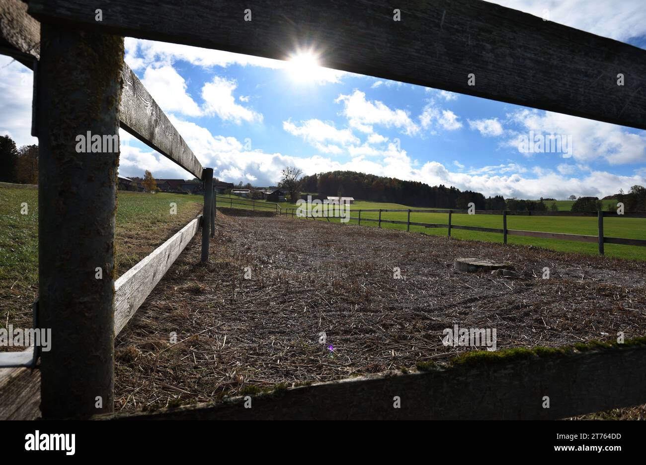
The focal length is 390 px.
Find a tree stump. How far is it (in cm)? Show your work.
Position in the image: (479, 265)
Endpoints: (452, 264), (513, 267)
Size in pixels = √((513 − 452)² + (267 − 264)²) = 61 px
Real size ≈ 59.5 cm
Distance = focal length × real size / size in pixels = 390 × 59.5 / 61 = 380.4 cm
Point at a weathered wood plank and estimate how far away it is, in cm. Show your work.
Position in the image: (148, 275)
Endpoints: (114, 333), (198, 217)
Size in pixels = √((198 − 114)² + (333 − 217)²) = 143 px
Real size ≈ 105.8 cm
Distance = focal length × real size / size in pixels = 390 × 105.8 / 143 = 288.5 cm
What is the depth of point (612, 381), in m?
2.47
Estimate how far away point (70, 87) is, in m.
2.40
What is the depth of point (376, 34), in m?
2.45
